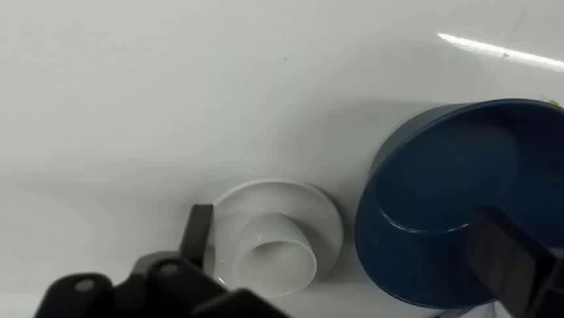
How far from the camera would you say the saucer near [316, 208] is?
392 mm
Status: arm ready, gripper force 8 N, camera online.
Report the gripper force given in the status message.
The gripper force is 8 N.
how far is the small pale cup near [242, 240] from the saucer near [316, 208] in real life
68 mm
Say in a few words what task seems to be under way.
Handling tableware with a gripper.
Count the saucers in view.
There is one saucer.
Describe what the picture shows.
A black gripper is over a pale surface with a small white cup on a white saucer and a dark blue bowl-like container beside them.
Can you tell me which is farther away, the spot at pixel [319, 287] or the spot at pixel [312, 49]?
the spot at pixel [319, 287]
